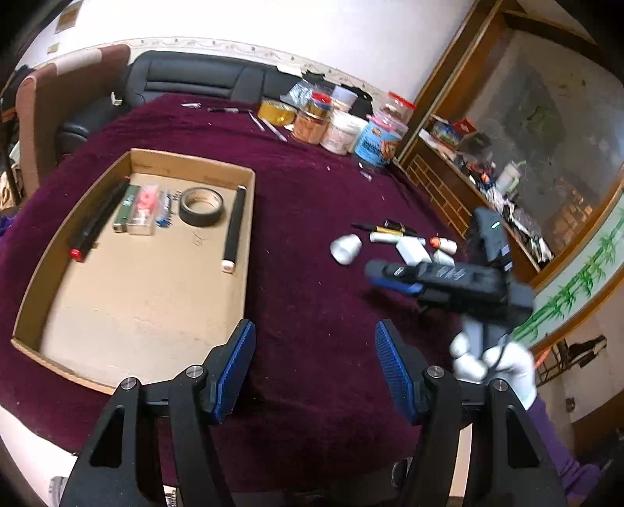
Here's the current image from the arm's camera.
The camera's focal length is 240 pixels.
Depth difference? the point at <275, 390> vs. the point at <189, 384>.
a) 117 millimetres
b) 55 millimetres
a) 117 millimetres
Quick one: the point at <353, 305> nearer the lens than the point at <502, 181>?
a) No
b) Yes
b) Yes
the depth at the point at <433, 309>?
a) 338 millimetres
b) 177 millimetres
c) 645 millimetres
d) 1233 millimetres
a) 338 millimetres
How far does the camera sit from the point at <288, 284>?
a) 499 millimetres
b) 262 millimetres
b) 262 millimetres
What is the depth value of the point at <344, 452>?
a) 344 millimetres
b) 162 millimetres
b) 162 millimetres
